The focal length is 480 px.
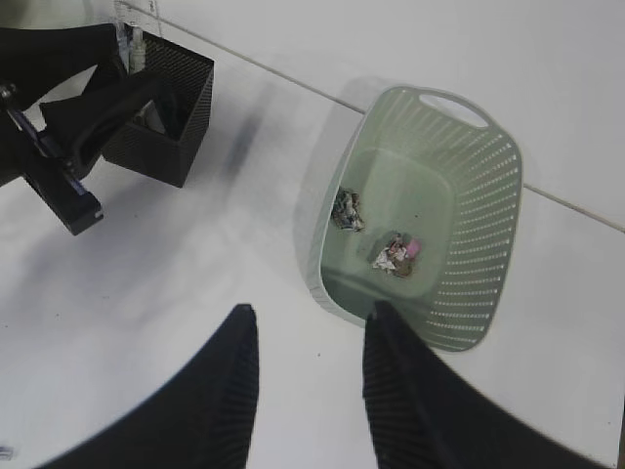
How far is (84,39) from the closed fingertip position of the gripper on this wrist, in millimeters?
265

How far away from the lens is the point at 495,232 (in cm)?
42.7

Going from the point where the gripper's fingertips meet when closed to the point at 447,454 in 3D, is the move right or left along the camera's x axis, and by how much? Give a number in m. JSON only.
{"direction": "right", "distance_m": 0.018}

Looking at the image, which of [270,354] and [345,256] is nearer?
[270,354]

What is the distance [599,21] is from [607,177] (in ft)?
0.71

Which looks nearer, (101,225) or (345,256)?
(101,225)

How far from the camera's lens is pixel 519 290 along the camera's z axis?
0.49 meters

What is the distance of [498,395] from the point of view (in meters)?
0.46

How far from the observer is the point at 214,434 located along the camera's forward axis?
0.07 meters

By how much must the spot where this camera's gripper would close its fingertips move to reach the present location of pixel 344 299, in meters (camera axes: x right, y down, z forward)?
(0.028, 0.052, 0.321)

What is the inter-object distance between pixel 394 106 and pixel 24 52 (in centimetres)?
29.0

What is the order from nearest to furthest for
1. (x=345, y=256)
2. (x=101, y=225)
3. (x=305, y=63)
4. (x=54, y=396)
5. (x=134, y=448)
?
(x=134, y=448) → (x=54, y=396) → (x=101, y=225) → (x=345, y=256) → (x=305, y=63)

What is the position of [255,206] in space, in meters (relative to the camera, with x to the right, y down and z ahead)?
(-0.056, -0.009, 0.450)

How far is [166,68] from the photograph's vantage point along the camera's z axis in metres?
0.38

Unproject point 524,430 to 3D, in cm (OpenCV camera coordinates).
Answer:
(3.0, 3.0, 6.8)

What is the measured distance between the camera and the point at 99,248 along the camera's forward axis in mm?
408

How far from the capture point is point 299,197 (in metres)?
0.46

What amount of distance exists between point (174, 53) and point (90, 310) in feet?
0.71

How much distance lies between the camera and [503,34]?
22.65 inches

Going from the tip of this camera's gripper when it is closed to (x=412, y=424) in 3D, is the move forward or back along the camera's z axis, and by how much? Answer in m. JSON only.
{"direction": "back", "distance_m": 0.045}

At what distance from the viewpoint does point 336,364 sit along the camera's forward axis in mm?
430

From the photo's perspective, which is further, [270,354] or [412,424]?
[270,354]

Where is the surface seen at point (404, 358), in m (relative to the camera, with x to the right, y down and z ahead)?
(0.017, 0.027, 0.090)

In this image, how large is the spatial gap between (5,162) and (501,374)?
44.0 centimetres

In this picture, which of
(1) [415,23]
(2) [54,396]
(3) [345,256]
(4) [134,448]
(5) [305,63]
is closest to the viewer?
(4) [134,448]

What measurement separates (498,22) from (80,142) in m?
0.51

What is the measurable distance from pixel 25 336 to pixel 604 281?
555mm
